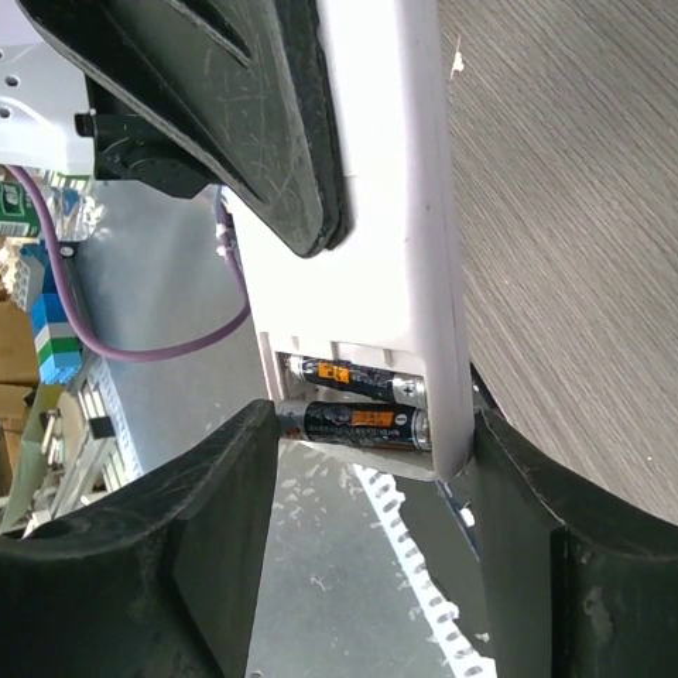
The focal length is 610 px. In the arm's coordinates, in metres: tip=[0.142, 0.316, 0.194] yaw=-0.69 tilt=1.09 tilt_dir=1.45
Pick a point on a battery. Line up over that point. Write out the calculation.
Battery: pixel (389, 387)
Where the gripper would land: (373, 410)
Gap right in the image ≈ 0.018 m
Gap up in the image ≈ 0.008 m
Image right, in the arm's axes = (cos(yaw), sin(yaw)) = (cos(-0.69), sin(-0.69)) = (0.771, -0.637)
Image up, in the arm's axes = (-sin(yaw), cos(yaw)) = (0.637, 0.771)
Move = gap right × image right + gap up × image up = 0.018 × (0.771, -0.637) + 0.008 × (0.637, 0.771) = (0.019, -0.005) m
New position = tip + move = (0.142, 0.316) + (0.019, -0.005) = (0.161, 0.311) m
Distance to move = √(0.019² + (-0.005)²) = 0.01965 m
Lined up to begin with (within 0.02 m)? 0.01965 < 0.02, so yes
